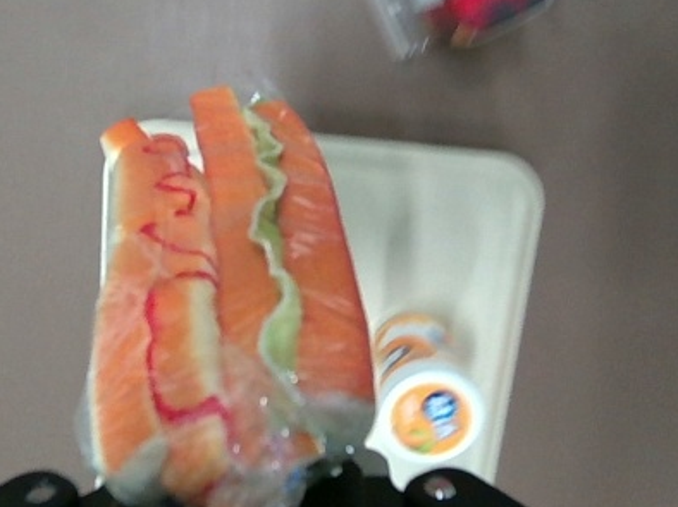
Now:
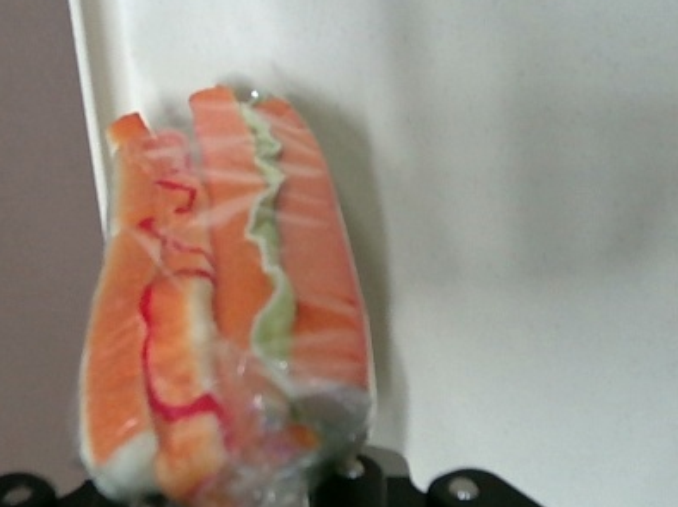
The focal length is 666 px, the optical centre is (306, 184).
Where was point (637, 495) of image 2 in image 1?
hidden
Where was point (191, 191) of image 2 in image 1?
moved
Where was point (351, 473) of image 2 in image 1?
on the gripper
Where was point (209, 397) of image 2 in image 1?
moved
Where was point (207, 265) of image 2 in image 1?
moved
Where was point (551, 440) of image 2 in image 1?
hidden
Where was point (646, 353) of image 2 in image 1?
hidden
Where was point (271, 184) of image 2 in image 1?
moved
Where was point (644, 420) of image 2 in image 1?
hidden
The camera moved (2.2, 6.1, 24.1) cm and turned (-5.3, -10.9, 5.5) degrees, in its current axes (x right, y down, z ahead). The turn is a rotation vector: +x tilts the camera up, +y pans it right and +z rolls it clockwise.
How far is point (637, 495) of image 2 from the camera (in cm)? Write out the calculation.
Same point in image 1: hidden, so can't triangulate
Estimated depth ≈ 21.7 cm
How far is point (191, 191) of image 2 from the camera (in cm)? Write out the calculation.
Same point in image 1: it moved, so can't triangulate
Estimated depth ≈ 13.0 cm
